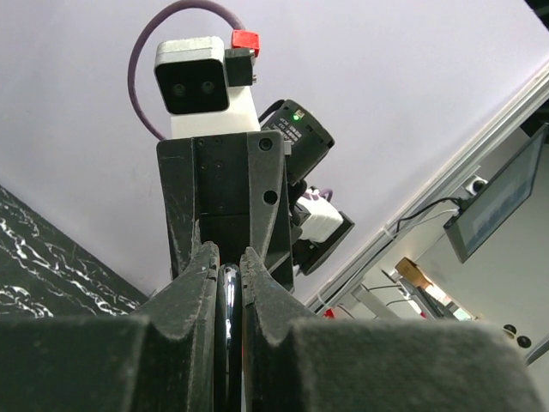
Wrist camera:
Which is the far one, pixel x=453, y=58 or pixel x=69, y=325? pixel x=453, y=58
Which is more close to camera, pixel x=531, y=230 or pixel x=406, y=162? pixel x=406, y=162
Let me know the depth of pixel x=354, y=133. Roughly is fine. roughly 0.79 m
